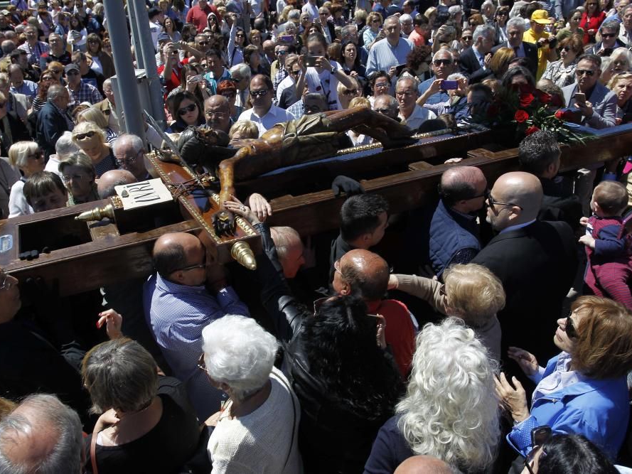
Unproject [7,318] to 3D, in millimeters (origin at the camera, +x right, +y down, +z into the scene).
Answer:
(-1412, 374, 2476)

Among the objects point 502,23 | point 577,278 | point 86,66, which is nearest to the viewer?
point 577,278

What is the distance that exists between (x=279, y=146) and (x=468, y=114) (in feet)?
6.43

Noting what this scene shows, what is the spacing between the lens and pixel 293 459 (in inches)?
85.7

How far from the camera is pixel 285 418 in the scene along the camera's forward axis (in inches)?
82.1

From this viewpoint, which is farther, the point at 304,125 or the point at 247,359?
the point at 304,125

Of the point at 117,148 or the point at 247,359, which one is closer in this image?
the point at 247,359

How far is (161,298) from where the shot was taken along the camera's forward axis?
9.05 feet

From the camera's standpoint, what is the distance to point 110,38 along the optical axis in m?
4.31

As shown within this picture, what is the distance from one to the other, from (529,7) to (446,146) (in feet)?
23.5

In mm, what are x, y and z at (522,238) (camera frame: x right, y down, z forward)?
(1171, 8, 3094)

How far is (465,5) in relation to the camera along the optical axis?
13.5 m

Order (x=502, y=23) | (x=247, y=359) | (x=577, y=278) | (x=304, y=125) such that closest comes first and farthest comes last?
(x=247, y=359) → (x=304, y=125) → (x=577, y=278) → (x=502, y=23)

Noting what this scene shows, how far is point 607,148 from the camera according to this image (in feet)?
14.4

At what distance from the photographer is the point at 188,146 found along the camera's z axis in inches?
130

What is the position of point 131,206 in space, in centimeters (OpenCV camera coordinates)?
(-105, -17, 308)

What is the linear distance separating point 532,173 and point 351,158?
1269 mm

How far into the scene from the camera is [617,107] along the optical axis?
557cm

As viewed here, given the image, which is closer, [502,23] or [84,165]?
[84,165]

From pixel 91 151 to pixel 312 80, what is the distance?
127 inches

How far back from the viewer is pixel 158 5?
1197 centimetres

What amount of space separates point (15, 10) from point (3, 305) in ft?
47.8

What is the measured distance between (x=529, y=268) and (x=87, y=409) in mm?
2414
